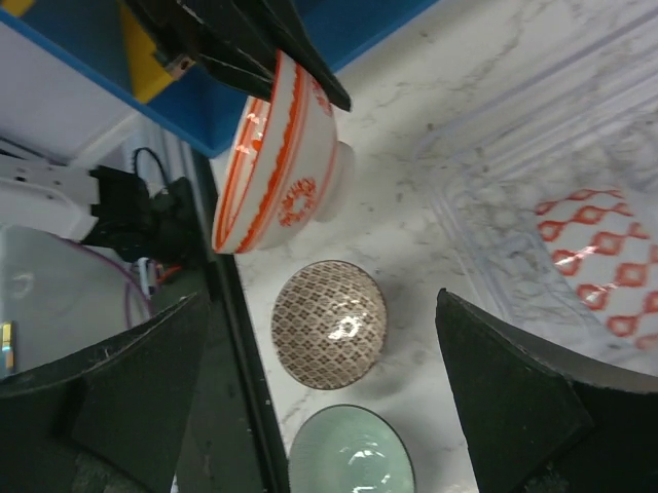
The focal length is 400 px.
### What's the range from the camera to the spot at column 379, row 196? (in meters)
Around 0.443 m

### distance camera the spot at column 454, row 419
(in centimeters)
Around 35.1 cm

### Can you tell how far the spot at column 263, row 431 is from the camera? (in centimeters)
Around 43.5 cm

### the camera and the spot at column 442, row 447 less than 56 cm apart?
Yes

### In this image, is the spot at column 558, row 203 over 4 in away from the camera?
Yes

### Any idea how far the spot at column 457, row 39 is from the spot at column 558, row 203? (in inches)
Around 11.3 in

